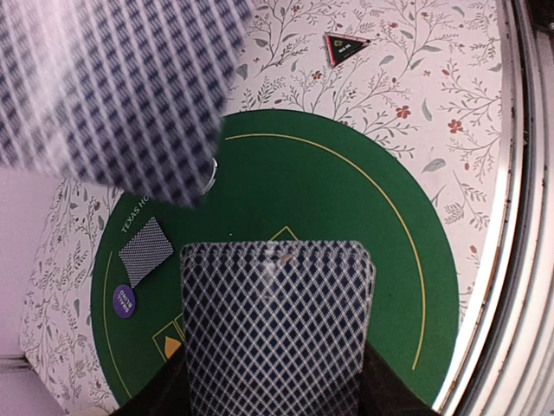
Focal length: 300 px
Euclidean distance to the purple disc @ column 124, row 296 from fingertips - 0.342m.
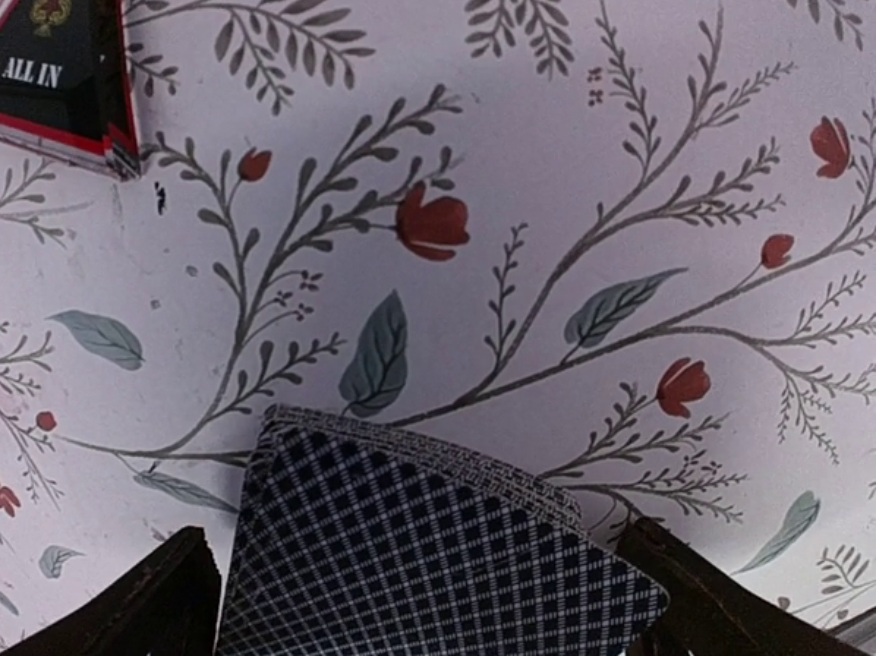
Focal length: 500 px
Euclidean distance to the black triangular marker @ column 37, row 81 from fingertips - 0.125m.
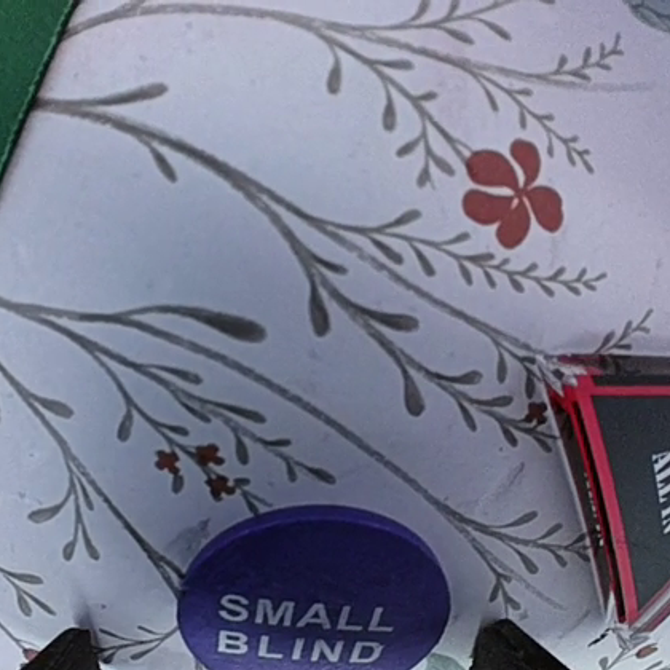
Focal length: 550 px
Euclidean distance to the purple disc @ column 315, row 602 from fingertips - 0.018m.
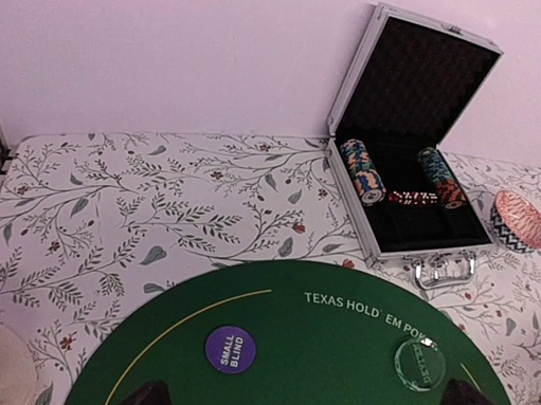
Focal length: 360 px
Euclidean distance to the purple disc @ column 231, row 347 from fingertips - 0.244m.
